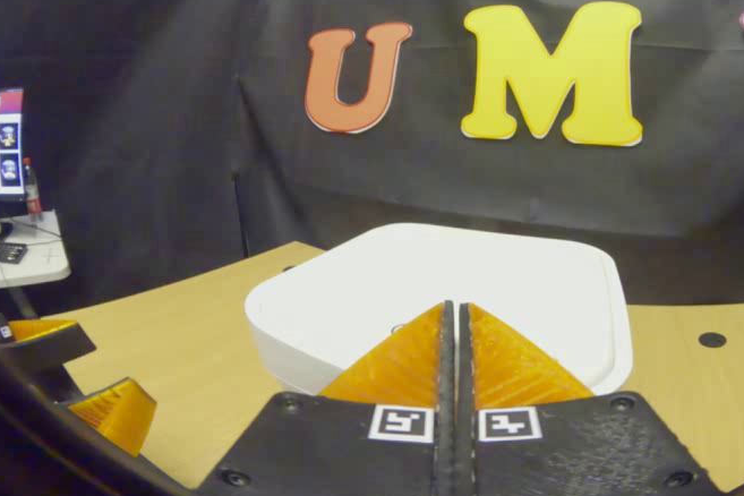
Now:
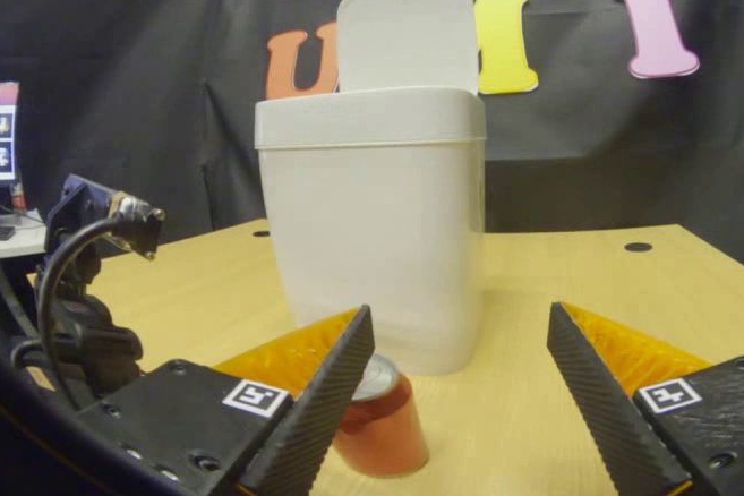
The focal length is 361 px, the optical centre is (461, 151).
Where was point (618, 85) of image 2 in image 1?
[738, 154]
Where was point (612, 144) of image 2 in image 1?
[714, 224]
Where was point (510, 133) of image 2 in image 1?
[599, 196]
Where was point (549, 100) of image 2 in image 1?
[652, 161]
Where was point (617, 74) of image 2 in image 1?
[739, 140]
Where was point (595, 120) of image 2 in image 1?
[702, 194]
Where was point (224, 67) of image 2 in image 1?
[259, 64]
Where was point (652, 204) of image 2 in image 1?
[736, 290]
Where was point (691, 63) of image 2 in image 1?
out of view
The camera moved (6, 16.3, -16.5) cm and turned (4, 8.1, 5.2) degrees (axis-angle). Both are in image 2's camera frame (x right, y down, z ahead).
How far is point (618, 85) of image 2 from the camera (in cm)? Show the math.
In image 1: (738, 154)
Lens distortion: too large to triangulate
Depth ≈ 71.5 cm
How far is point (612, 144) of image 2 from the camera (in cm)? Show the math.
In image 1: (714, 224)
Lens distortion: too large to triangulate
Depth ≈ 72.6 cm
